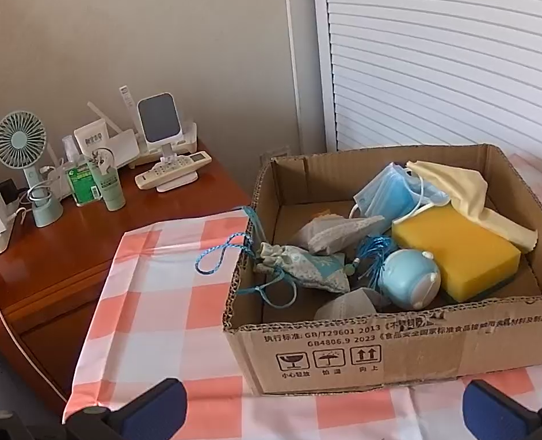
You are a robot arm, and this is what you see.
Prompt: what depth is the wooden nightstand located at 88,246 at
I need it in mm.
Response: It's 625 millimetres away.

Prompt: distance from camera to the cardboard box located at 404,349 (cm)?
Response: Depth: 25.9 centimetres.

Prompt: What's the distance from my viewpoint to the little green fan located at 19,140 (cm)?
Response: Maybe 65.3 centimetres.

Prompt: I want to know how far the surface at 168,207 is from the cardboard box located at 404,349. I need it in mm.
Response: Looks like 500 millimetres.

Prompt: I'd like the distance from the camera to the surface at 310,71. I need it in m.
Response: Estimated at 1.007 metres.

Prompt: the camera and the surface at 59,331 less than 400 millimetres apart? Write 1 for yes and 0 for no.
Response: 0

